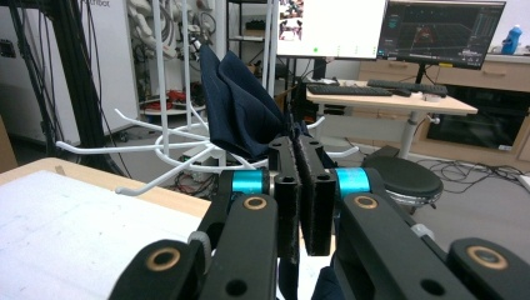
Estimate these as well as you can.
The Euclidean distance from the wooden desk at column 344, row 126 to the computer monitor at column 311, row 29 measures 649 mm.
